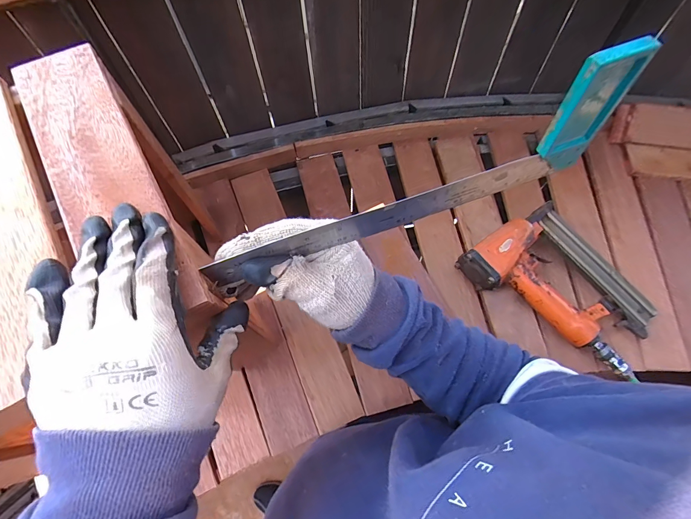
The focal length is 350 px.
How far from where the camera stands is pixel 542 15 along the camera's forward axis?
559mm

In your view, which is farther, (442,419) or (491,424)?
(442,419)

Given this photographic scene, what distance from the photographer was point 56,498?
17.5 cm

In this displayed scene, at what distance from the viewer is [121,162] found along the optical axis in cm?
25.9

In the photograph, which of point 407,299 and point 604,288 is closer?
point 407,299

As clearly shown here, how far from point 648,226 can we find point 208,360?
69.2cm

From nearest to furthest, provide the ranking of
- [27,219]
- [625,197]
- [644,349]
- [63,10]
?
[27,219], [63,10], [644,349], [625,197]

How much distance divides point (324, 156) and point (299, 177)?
0.059m

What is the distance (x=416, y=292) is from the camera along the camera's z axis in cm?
32.7

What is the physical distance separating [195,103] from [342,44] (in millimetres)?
240

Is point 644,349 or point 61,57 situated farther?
point 644,349

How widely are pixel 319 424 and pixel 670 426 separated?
1.186 ft

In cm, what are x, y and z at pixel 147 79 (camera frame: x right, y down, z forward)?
(-27.3, -24.8, 48.4)

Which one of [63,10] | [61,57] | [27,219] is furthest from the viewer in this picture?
[63,10]

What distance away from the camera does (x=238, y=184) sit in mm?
591

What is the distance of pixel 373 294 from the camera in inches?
11.57

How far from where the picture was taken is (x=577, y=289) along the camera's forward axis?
526 mm

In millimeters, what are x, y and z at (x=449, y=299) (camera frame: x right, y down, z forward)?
(154, 59, 520)

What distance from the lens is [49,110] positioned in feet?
0.905

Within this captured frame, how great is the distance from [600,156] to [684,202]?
15.5cm

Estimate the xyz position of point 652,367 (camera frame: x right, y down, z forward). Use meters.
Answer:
(0.427, 0.150, 0.488)

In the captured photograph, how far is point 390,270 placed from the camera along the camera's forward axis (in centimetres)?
53.5

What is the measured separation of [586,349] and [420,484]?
381 mm
